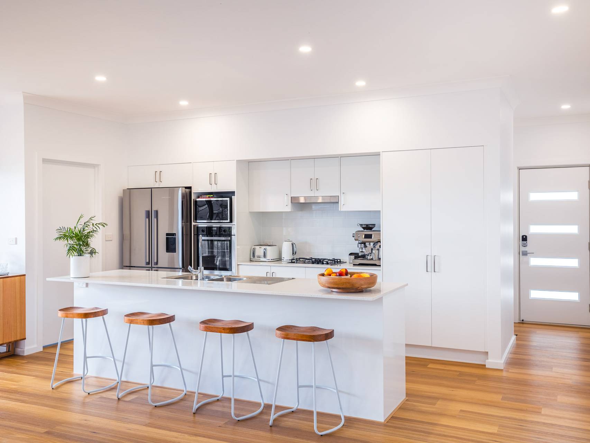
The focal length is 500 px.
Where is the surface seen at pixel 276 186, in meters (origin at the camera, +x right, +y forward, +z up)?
(-0.22, 5.77, 0.41)

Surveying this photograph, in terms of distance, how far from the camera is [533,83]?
4.77m

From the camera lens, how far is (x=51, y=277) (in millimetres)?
5406

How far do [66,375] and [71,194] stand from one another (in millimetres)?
2172

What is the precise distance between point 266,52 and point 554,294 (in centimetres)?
498

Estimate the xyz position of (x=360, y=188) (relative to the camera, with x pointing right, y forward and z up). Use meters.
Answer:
(0.70, 5.36, 0.36)

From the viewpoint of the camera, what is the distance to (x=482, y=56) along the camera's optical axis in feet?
13.0

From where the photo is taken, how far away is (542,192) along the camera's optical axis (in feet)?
21.4

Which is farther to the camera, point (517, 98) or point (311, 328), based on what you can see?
point (517, 98)

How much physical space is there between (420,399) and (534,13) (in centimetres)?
278

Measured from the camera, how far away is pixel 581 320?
20.7 feet

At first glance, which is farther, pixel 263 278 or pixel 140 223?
pixel 140 223

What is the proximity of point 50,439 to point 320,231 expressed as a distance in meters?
3.66

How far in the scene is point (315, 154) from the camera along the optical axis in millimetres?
5332

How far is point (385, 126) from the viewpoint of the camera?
16.4 feet

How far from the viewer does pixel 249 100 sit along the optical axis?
5.41 metres

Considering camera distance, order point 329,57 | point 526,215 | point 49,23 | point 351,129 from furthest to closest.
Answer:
point 526,215, point 351,129, point 329,57, point 49,23

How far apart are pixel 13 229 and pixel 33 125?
110 centimetres

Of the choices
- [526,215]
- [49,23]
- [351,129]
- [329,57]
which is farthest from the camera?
[526,215]

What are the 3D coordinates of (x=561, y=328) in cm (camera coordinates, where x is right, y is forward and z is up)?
(338, 628, -135)

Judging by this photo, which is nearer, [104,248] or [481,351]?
[481,351]

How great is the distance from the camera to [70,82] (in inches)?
184

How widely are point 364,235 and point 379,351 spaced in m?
2.21
